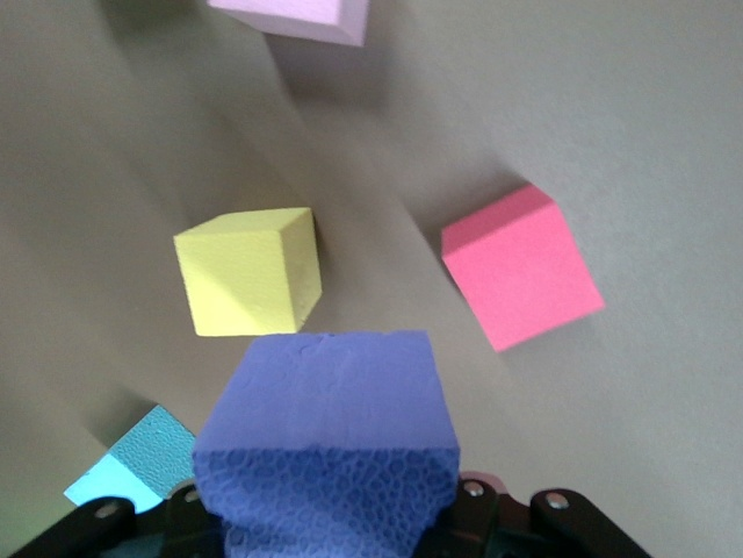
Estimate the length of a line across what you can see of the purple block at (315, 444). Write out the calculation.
True size ≈ 5.9 cm
Endpoints: (195, 444), (456, 444)
Size in pixels = 456 − 195 = 261 px
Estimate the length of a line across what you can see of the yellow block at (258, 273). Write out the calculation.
True size ≈ 8.0 cm
Endpoints: (185, 282), (318, 266)
Size in pixels = √((318 − 185)² + (282 − 266)²) = 134 px
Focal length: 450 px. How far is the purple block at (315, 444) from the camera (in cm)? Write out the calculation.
Depth = focal length × true size / size in pixels = 450 × 5.9 / 261 = 10.2 cm
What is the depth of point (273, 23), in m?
0.221
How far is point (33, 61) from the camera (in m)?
0.279
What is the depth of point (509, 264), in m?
0.217
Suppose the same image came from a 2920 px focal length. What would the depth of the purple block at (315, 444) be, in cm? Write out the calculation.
Depth = focal length × true size / size in pixels = 2920 × 5.9 / 261 = 66.0 cm
